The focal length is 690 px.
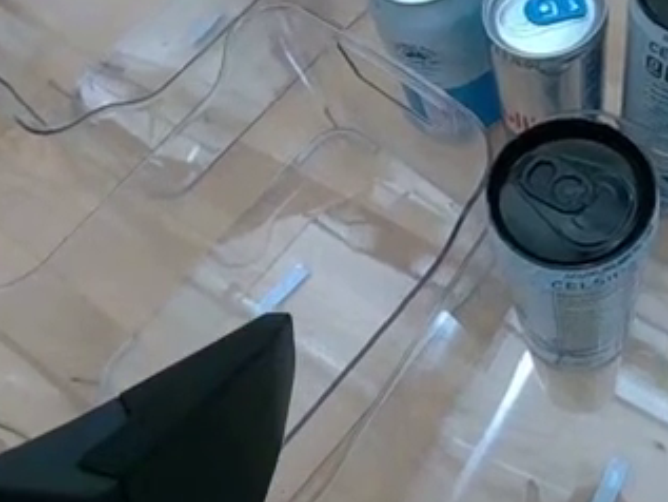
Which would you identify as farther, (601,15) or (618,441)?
(618,441)

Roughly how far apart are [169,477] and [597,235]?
0.173 metres

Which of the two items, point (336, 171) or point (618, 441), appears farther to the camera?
point (336, 171)

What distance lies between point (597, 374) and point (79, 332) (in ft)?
1.036

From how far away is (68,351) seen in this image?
45.2 cm

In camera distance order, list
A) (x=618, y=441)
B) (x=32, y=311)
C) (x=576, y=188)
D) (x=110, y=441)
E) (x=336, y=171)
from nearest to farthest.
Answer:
(x=110, y=441) < (x=576, y=188) < (x=618, y=441) < (x=336, y=171) < (x=32, y=311)

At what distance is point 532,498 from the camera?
330mm

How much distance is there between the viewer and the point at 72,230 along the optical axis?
1.601 feet

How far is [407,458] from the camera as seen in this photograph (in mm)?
357

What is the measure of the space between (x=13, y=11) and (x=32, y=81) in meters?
0.088

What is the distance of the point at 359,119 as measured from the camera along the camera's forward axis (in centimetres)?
44.3

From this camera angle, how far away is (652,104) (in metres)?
0.267

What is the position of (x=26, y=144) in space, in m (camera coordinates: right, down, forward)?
(-0.226, -0.080, 0.534)

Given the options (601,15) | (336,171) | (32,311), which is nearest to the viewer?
(601,15)

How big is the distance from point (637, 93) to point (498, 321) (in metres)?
0.146

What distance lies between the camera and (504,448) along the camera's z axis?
0.342 m

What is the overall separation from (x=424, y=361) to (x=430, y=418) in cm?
3.0

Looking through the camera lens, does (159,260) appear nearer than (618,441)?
No

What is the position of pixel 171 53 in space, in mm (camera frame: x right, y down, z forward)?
(-119, -147, 520)

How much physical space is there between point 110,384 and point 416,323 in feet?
0.624

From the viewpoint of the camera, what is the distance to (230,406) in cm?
8.2

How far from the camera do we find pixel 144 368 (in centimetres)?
43.0

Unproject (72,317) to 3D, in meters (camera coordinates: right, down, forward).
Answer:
(-0.164, 0.042, 0.461)
